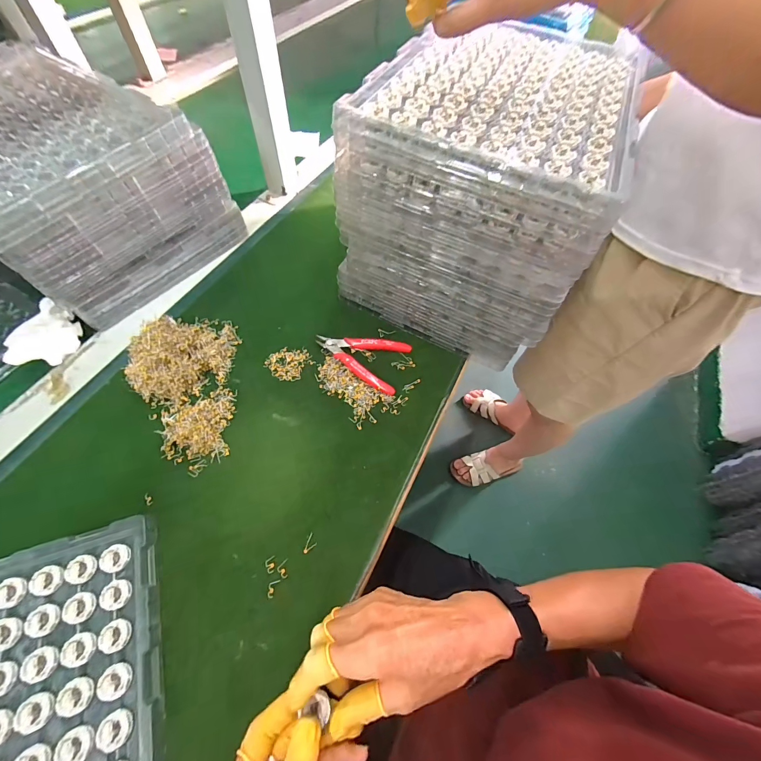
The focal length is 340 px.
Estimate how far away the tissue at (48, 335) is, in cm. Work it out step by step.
Edge pixels: (64, 307), (10, 365)
Actual span ~ 9.7 cm
Span in pixels = sqrt((64 - 10)**2 + (365 - 307)**2) = 79 px
Distance from the camera = focal length * actual span / span in pixels = 340 * 9.7 / 79 = 41.7 cm
